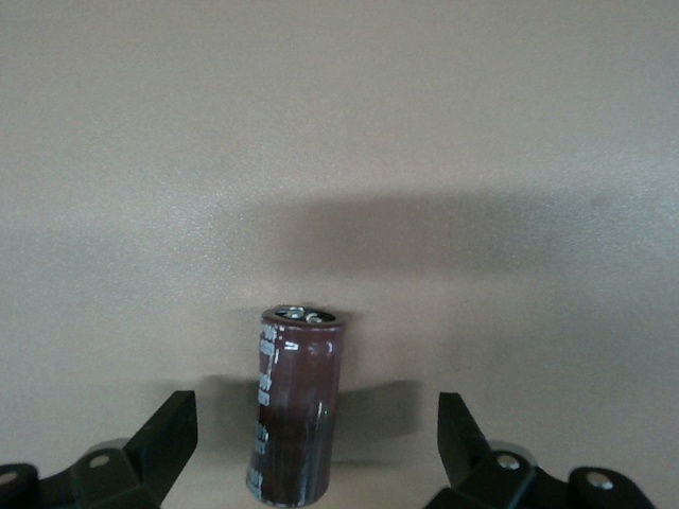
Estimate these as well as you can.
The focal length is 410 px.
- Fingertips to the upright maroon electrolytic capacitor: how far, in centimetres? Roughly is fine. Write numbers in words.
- three centimetres
